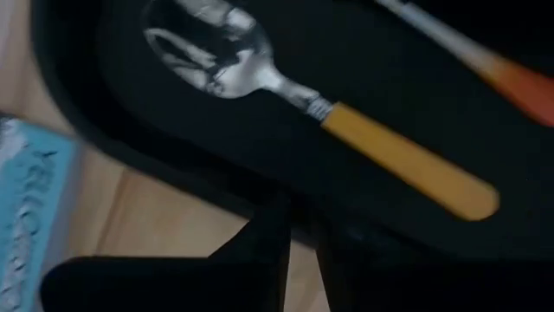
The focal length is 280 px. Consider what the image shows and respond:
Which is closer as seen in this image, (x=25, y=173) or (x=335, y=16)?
(x=335, y=16)

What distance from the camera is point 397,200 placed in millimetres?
154

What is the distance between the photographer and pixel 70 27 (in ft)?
0.481

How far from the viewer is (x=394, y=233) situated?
15.5 centimetres

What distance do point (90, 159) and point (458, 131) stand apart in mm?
212

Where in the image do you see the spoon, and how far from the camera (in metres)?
[286, 87], 0.148 metres

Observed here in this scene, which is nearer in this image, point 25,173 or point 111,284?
point 111,284

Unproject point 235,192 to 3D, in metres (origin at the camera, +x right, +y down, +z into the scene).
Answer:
(-0.023, 0.018, 0.147)

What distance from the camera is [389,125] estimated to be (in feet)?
0.483

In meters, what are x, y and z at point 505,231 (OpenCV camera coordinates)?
(0.124, 0.040, 0.151)

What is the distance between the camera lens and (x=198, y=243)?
0.572 feet

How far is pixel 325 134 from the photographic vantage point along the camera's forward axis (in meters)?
0.152

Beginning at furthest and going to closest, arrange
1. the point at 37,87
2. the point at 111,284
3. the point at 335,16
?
the point at 37,87 → the point at 335,16 → the point at 111,284

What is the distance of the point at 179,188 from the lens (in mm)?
147

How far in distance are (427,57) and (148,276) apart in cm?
15.5

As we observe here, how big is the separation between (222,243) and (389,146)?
0.370ft

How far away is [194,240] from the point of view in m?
0.174

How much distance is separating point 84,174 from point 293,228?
0.441 ft
